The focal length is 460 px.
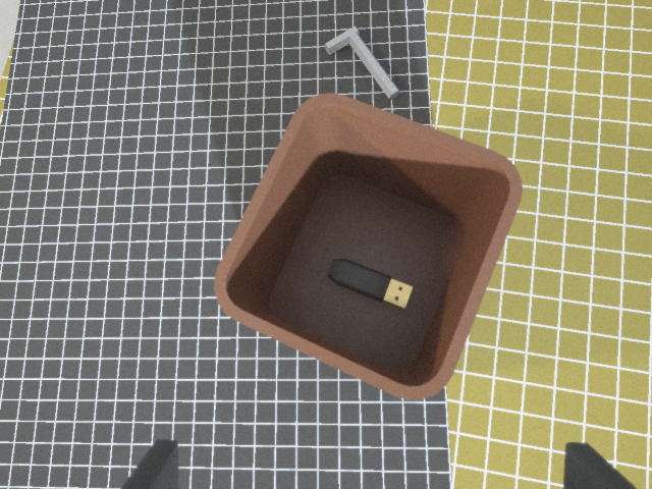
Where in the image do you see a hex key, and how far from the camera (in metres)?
(366, 59), 0.267 metres

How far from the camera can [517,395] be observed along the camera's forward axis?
0.229 m

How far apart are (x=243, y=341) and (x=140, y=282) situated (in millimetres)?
68

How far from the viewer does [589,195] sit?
246mm

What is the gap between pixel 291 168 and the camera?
7.56 inches

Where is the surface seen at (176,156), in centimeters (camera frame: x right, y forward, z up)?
(-8.8, 27.1, 5.2)

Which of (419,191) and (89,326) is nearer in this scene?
(419,191)

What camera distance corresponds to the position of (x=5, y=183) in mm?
276

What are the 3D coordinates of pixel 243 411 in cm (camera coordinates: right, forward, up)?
(-4.2, 23.7, -8.6)

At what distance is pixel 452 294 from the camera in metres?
0.202

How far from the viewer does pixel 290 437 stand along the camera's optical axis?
233 millimetres

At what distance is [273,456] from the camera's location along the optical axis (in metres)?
0.232

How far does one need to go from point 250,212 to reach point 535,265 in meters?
0.156

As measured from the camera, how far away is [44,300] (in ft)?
0.849

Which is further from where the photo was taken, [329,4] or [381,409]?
[329,4]

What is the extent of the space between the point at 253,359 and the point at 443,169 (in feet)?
0.447

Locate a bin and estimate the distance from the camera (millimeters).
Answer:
(377, 221), 249 millimeters

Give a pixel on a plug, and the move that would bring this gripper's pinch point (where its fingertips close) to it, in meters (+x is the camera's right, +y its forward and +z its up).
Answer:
(369, 282), offset (0.012, 0.136, 0.029)

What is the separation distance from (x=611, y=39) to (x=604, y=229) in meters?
0.114
